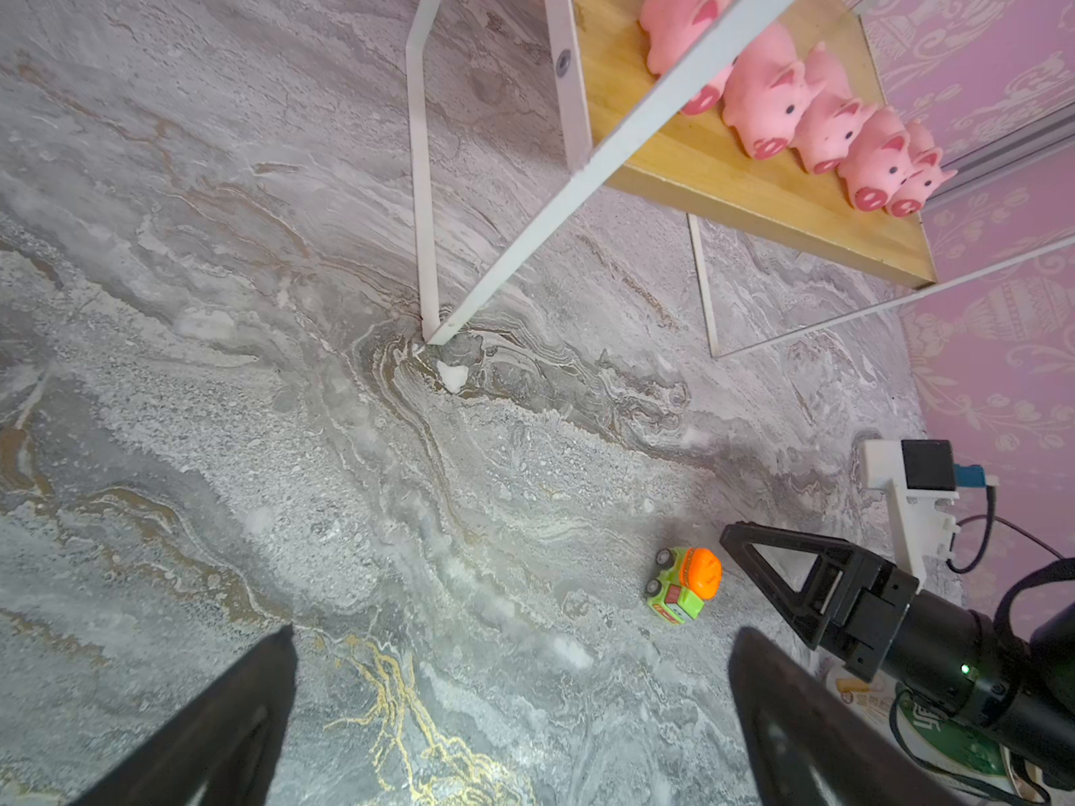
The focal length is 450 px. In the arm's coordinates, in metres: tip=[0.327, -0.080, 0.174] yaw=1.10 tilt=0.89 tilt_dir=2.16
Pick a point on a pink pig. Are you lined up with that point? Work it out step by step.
Pink pig: pixel (771, 95)
Where the gripper would land if it went straight down: (348, 583)
Error right in the image ~ 0.103 m
Error up in the image ~ 0.173 m
Image right, in the arm's axes = (cos(yaw), sin(yaw)) = (cos(1.10), sin(1.10)) = (0.454, 0.891)
Image up, in the arm's axes = (-sin(yaw), cos(yaw)) = (-0.891, 0.454)
Move = error right * image right + error up * image up = 0.103 * (0.454, 0.891) + 0.173 * (-0.891, 0.454) = (-0.107, 0.170) m
Target = tip + move = (0.327, -0.080) + (-0.107, 0.170) = (0.220, 0.090) m
Distance to move = sqrt((-0.107)**2 + 0.170**2) = 0.201 m
Lined up (within 0.02 m)? 0.201 >= 0.02, so no
